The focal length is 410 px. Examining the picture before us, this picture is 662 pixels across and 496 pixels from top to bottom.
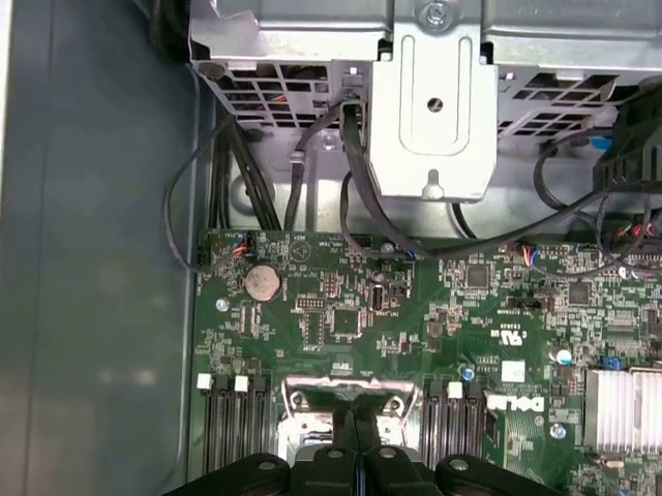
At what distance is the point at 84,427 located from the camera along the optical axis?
5.63 inches

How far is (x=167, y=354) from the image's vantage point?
21.0cm

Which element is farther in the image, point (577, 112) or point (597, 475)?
point (597, 475)

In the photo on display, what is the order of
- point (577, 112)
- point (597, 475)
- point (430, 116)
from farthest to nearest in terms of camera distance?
point (597, 475) > point (577, 112) > point (430, 116)

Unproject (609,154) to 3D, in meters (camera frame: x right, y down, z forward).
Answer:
(0.126, -0.045, 0.183)

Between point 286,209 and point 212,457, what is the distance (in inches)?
5.97

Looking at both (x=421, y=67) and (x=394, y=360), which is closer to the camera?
(x=421, y=67)

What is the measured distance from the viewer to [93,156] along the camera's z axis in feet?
0.464

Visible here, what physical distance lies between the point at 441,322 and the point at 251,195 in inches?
5.30

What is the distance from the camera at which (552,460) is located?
0.231 meters

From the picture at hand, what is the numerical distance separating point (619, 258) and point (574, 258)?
0.073 ft

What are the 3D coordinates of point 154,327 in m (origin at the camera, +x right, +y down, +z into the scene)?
(-0.084, 0.035, 0.195)

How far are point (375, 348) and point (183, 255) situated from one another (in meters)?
0.120

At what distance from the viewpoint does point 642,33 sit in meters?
0.153

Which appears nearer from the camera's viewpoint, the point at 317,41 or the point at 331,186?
the point at 317,41

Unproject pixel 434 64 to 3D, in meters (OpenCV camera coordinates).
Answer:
(0.040, -0.072, 0.156)

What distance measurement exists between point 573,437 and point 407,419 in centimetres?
9.6

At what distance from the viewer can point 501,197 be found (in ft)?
0.815

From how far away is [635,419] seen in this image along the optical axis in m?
0.222

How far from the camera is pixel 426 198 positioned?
158 millimetres

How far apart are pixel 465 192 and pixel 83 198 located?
136 millimetres

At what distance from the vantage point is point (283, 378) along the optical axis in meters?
0.237

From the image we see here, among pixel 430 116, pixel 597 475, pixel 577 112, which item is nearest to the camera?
pixel 430 116
